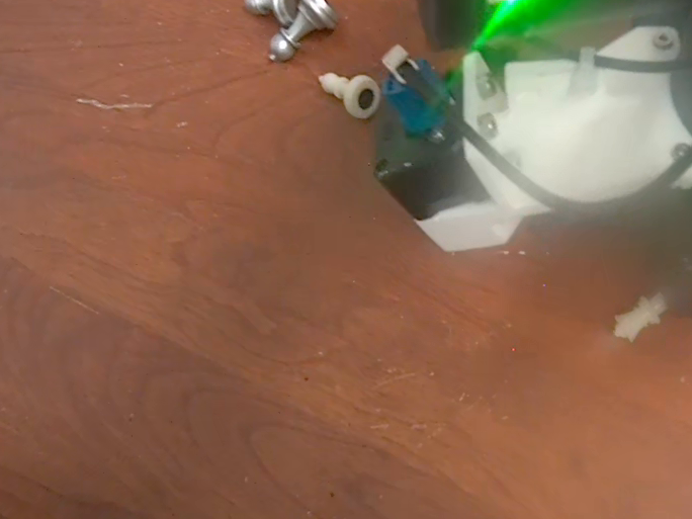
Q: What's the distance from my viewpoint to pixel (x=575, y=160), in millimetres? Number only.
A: 192
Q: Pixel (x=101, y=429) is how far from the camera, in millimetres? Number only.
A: 360
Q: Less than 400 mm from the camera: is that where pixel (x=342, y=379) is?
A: yes
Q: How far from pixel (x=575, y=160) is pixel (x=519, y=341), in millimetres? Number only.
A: 113
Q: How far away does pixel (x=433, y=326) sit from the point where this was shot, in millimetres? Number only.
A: 305
